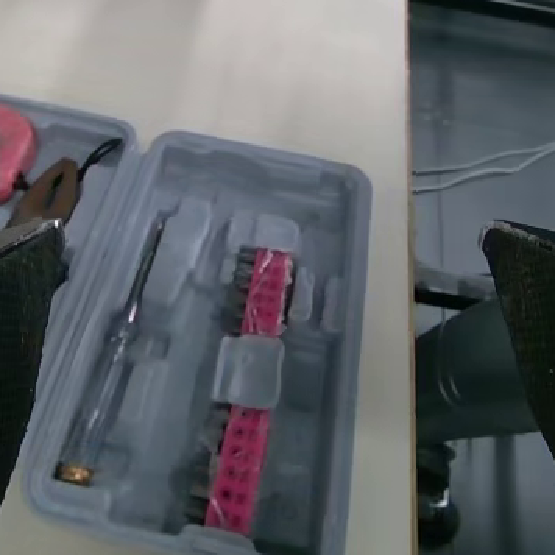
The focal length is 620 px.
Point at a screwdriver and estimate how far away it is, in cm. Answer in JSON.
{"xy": [77, 468], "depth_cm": 23.3}
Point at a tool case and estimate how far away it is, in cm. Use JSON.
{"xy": [228, 195], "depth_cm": 32.3}
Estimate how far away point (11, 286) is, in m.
0.08
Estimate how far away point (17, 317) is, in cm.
8.1
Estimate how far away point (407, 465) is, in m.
0.25
